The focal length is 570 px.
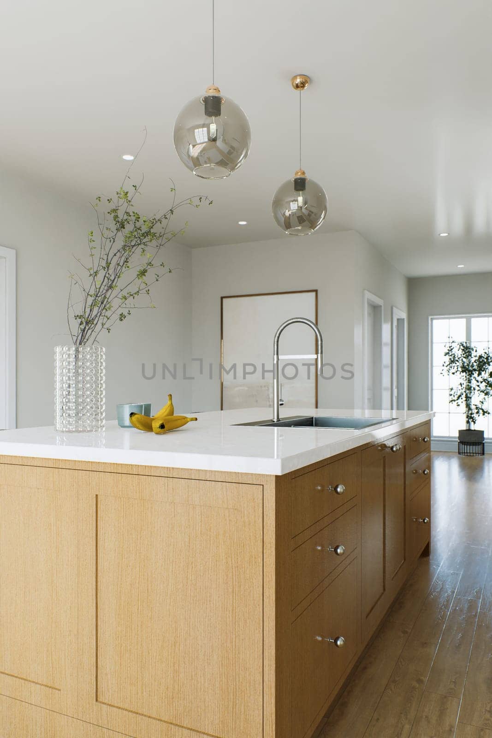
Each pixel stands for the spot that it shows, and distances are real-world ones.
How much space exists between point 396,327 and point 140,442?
710 cm

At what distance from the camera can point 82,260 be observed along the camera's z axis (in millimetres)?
4734

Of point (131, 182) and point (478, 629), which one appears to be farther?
point (131, 182)

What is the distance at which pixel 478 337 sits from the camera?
8680mm

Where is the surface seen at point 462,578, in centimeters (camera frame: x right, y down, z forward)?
(115, 111, 303)

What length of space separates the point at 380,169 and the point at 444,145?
0.50 metres

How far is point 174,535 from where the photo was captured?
1397 mm

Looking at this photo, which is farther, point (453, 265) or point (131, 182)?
point (453, 265)

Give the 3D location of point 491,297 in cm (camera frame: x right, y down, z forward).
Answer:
(366, -107, 848)

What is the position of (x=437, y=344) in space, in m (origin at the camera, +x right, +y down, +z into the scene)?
(3.03, -0.38, 8.98)

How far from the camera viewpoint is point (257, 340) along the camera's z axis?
6.21 meters

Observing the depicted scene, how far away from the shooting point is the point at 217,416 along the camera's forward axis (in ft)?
8.75

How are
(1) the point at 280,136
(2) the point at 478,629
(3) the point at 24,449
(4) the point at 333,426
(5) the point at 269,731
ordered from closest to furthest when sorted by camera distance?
(5) the point at 269,731 < (3) the point at 24,449 < (2) the point at 478,629 < (4) the point at 333,426 < (1) the point at 280,136

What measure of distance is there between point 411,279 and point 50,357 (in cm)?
631

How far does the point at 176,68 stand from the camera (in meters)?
2.73

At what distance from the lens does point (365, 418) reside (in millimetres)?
2729

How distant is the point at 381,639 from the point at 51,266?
3495 mm

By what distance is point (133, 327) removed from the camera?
5.45 meters

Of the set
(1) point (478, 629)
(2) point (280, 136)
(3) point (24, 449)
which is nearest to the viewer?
(3) point (24, 449)

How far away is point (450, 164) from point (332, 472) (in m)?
3.13

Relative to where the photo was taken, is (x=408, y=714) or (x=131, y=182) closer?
(x=408, y=714)

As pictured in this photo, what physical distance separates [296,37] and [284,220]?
0.81 m

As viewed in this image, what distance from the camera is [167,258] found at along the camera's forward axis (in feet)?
20.1
